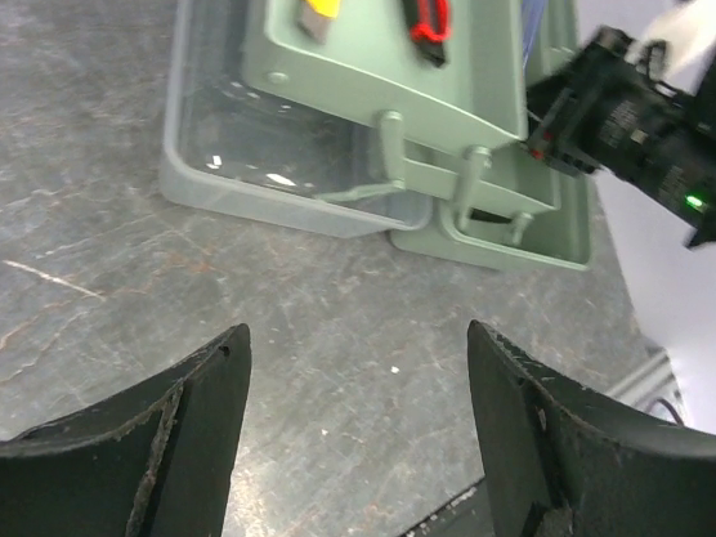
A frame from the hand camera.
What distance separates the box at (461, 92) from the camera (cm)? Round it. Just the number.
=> 35
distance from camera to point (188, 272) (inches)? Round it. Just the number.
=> 17
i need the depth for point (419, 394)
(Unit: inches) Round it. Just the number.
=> 21
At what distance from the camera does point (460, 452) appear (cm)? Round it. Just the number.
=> 54
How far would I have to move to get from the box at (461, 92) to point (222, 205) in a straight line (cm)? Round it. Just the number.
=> 20
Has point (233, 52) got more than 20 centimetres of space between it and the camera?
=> Yes
